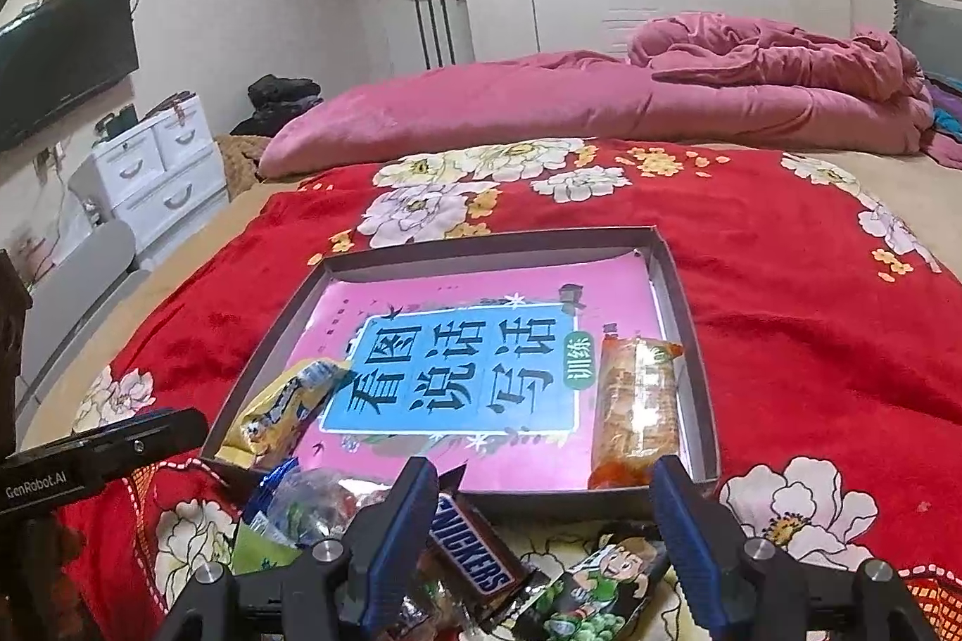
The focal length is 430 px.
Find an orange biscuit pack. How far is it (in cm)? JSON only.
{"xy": [633, 406], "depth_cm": 21.4}
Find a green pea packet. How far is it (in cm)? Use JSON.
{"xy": [602, 592], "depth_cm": 14.5}
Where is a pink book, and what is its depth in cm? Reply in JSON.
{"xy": [481, 309], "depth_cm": 32.4}
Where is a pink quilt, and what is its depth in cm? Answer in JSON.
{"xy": [692, 84], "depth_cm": 59.8}
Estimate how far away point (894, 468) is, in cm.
17.9
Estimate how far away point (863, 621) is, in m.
0.05
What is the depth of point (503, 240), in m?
0.35
